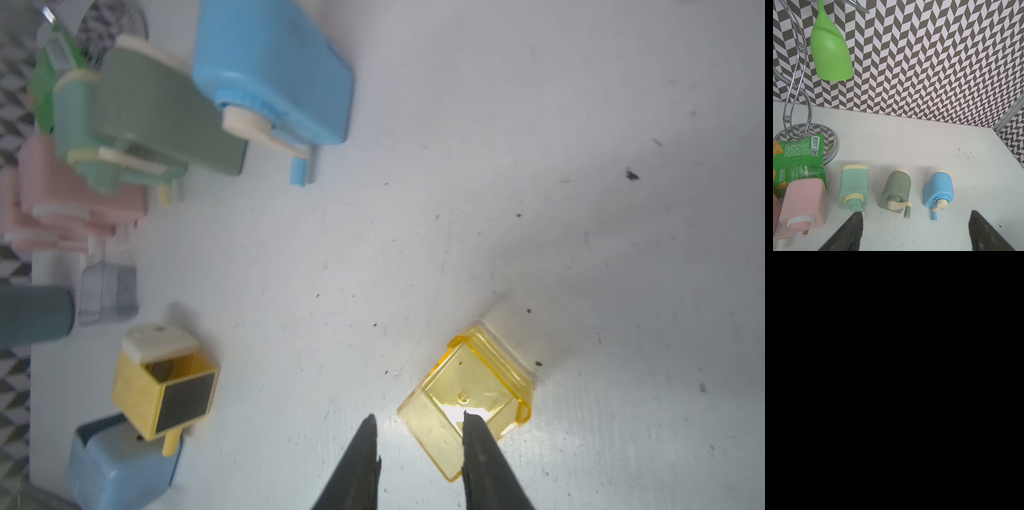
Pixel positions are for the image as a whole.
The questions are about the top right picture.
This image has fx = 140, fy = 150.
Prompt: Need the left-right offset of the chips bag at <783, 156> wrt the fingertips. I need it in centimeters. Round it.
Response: left by 26 centimeters

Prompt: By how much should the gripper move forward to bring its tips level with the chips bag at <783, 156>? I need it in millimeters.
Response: 176 millimeters

